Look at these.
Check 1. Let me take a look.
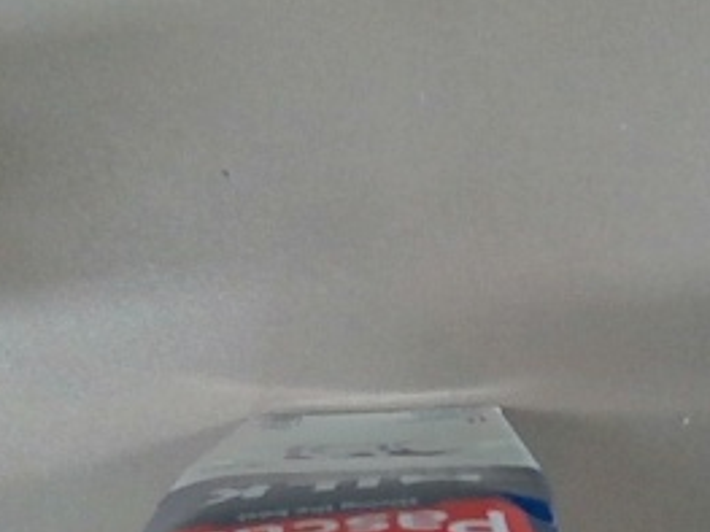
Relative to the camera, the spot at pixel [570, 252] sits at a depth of 305 millimeters.
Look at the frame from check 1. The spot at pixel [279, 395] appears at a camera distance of 307 millimeters.
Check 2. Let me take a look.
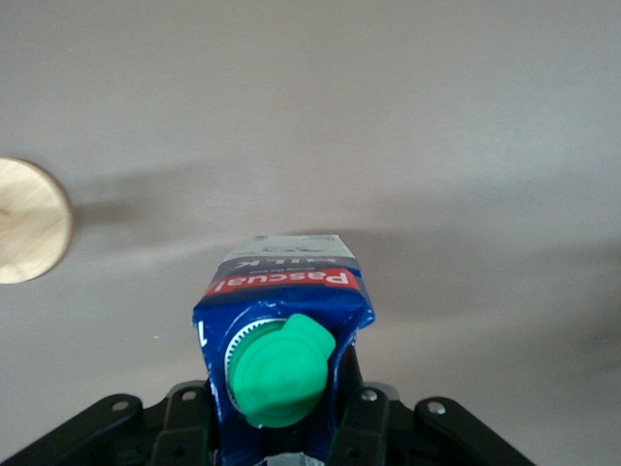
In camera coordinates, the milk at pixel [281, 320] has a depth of 118 millimeters.
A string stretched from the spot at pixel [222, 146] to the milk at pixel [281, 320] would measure 294 millimeters.
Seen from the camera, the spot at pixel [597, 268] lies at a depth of 395 millimeters.
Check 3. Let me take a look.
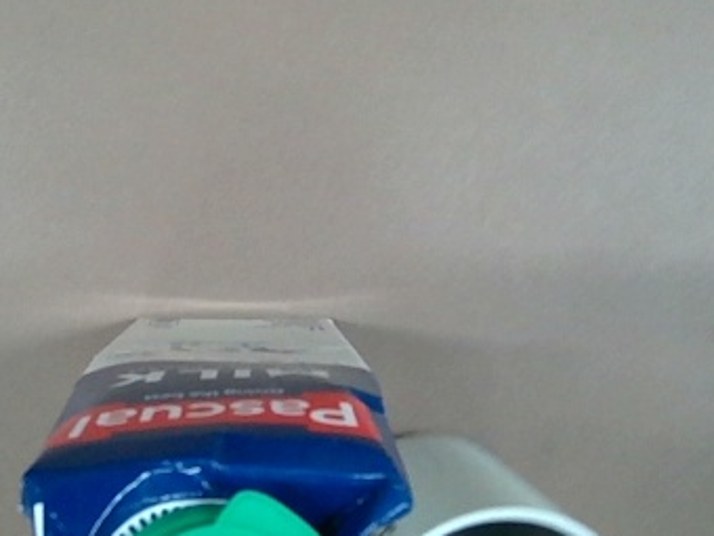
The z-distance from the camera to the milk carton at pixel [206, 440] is 120 millimeters.
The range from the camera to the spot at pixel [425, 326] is 315 millimeters.
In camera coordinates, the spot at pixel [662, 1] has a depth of 322 millimeters.
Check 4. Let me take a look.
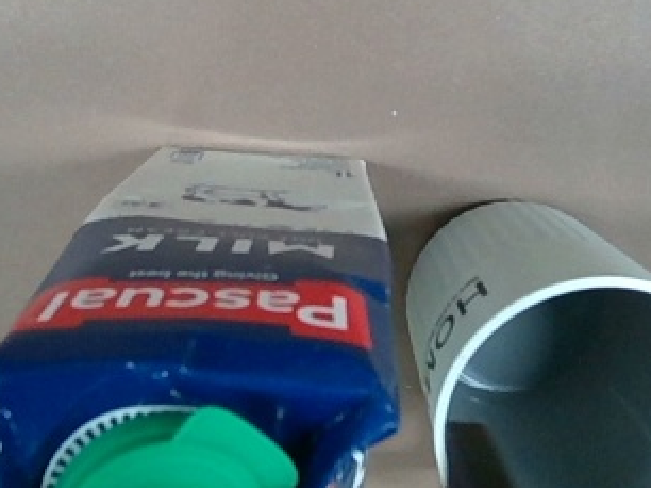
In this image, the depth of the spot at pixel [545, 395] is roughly 307 millimeters.
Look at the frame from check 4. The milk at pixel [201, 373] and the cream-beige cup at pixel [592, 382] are 211 millimeters apart.
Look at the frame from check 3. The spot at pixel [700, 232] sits 329 millimeters from the camera.
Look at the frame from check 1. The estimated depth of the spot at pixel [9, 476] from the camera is 311 millimeters.
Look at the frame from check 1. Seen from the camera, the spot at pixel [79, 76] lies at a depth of 313 millimeters.
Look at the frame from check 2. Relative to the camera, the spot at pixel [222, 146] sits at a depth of 376 millimeters.
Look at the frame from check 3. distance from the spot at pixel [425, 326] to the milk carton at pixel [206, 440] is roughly 200 millimeters
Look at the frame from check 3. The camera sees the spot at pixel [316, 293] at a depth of 308 millimeters.
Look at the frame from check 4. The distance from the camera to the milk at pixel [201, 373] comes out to 116 millimeters.
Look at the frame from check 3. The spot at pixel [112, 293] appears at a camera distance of 297 millimeters.
